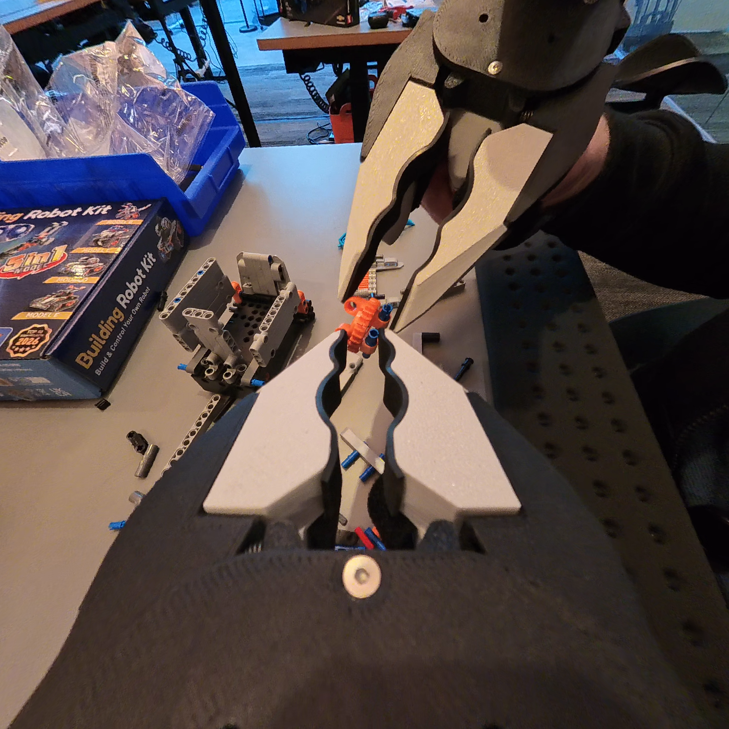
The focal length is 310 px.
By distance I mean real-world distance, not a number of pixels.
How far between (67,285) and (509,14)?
361 mm

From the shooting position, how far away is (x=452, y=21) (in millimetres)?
132

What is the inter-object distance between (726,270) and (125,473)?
0.50 meters

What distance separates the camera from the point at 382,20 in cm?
111.2

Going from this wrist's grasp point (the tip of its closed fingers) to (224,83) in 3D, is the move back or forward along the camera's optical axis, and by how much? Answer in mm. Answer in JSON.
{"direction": "forward", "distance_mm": 2784}

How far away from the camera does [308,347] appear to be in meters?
0.29

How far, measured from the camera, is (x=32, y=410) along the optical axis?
10.76 inches

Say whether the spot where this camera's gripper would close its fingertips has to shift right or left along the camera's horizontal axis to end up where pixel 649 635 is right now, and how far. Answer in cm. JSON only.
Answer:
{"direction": "right", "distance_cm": 4.3}

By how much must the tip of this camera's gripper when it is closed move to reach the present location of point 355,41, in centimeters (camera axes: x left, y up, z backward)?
(3.1, 116.4, -96.4)

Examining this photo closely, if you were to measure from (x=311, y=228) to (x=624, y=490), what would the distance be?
1.299ft

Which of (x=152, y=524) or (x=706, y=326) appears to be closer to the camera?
(x=152, y=524)

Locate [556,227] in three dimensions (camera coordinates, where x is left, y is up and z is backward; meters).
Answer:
(-0.142, 0.101, -0.226)

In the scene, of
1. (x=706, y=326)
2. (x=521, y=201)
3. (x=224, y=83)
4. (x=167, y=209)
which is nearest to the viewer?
(x=521, y=201)

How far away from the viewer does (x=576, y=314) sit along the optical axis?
261mm

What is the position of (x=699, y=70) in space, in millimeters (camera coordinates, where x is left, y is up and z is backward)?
(-362, 317, -330)

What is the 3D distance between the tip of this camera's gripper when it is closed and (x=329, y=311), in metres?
0.17

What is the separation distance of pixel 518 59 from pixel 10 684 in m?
0.41

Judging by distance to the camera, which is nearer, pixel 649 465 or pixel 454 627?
pixel 454 627

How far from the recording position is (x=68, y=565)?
204mm

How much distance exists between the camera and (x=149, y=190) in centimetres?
34.5

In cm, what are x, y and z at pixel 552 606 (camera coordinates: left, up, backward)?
(-2.8, -3.6, -4.6)

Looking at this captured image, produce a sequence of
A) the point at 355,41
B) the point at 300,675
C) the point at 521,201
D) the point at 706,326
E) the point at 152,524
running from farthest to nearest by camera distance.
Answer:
the point at 355,41
the point at 706,326
the point at 521,201
the point at 152,524
the point at 300,675

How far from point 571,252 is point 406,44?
248 mm

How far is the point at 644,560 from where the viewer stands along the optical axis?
0.546 ft

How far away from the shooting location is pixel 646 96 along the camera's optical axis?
0.38 meters

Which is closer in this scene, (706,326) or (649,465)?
(649,465)

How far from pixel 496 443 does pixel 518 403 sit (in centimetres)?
16.6
